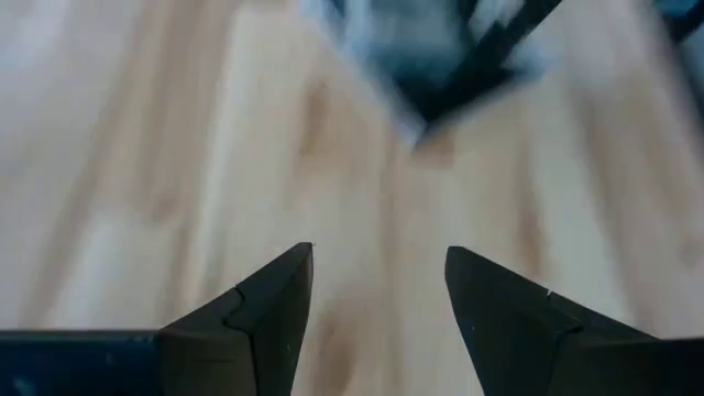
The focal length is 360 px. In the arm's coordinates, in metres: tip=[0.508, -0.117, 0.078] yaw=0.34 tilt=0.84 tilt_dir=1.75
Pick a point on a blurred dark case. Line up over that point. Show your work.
Blurred dark case: at (428, 55)
Spot straight below the gripper: (355, 302)
Error right in the picture ~ 0.046 m
Error up in the picture ~ 0.154 m
Picture right, in the arm's axes = (cos(yaw), sin(yaw)) = (cos(0.34), sin(0.34)) = (0.943, 0.333)
Picture up, in the arm's axes = (-sin(yaw), cos(yaw)) = (-0.333, 0.943)
Move = error right * picture right + error up * picture up = 0.046 * (0.943, 0.333) + 0.154 * (-0.333, 0.943) = (-0.008, 0.161) m
Goal = tip + move = (0.508, -0.117) + (-0.008, 0.161) = (0.500, 0.044) m
Distance to move = sqrt((-0.008)**2 + 0.161**2) = 0.161 m
Lined up to begin with (within 0.02 m)? 0.161 >= 0.02, so no
